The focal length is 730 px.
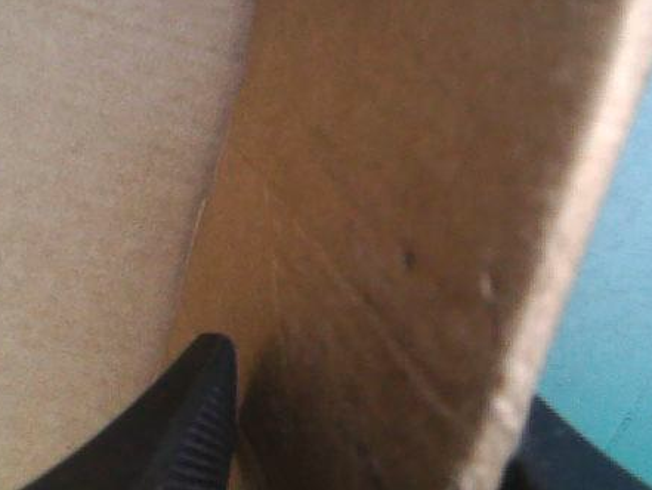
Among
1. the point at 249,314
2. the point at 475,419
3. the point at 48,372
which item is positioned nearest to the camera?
the point at 475,419

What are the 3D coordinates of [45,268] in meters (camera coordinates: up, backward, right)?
(-0.005, -0.169, -0.064)

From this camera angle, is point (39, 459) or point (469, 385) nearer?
point (469, 385)

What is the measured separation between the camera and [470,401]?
0.248 feet

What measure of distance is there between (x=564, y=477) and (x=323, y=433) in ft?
0.11

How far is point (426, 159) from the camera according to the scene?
0.09 m

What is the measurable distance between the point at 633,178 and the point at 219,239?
93 millimetres

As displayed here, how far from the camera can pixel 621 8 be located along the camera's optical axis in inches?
2.56

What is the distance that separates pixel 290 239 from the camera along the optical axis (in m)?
0.12

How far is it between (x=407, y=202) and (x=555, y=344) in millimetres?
104

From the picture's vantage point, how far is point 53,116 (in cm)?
15.8

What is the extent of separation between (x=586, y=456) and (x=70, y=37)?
0.13m

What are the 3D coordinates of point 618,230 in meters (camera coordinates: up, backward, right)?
(0.003, -0.168, 0.067)

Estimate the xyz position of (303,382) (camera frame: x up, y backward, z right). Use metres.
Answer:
(-0.020, -0.107, -0.003)

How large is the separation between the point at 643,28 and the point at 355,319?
0.05 metres

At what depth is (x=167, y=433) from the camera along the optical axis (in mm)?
88

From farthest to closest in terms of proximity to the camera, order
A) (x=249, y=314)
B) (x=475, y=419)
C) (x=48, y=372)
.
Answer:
(x=48, y=372) > (x=249, y=314) > (x=475, y=419)

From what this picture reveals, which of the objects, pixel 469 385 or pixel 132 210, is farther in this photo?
pixel 132 210

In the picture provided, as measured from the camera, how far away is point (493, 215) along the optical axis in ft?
0.25

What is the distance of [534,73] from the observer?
71 millimetres

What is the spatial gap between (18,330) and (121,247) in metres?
0.03

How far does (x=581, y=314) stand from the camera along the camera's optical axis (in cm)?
17.5

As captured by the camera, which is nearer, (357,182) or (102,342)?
(357,182)
